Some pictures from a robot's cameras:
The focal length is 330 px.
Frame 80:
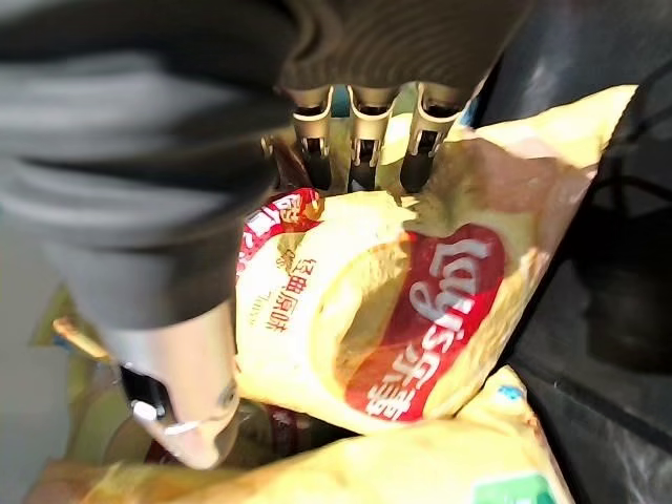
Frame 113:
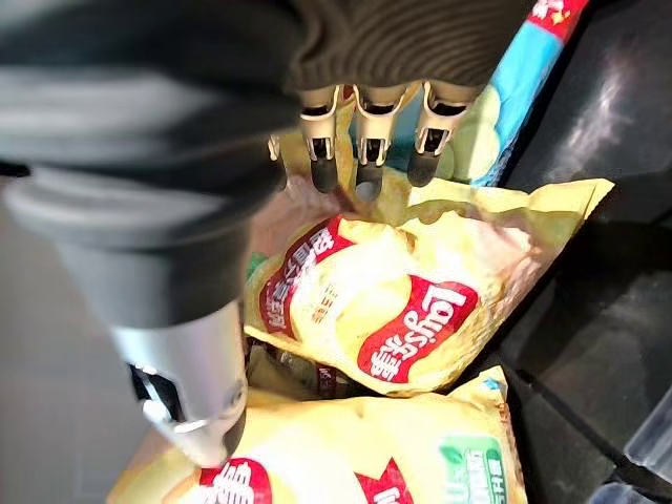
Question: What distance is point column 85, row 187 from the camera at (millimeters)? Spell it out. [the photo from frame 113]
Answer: forty-seven millimetres

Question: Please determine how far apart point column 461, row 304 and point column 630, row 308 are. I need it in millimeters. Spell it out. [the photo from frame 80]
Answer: seventy-five millimetres

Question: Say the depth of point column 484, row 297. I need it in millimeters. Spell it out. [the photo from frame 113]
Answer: one hundred seventy-nine millimetres

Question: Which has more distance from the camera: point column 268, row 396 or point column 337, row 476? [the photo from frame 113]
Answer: point column 268, row 396

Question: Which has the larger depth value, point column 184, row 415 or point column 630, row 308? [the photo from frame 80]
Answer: point column 630, row 308

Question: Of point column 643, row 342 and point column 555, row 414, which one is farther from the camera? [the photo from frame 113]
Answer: point column 555, row 414

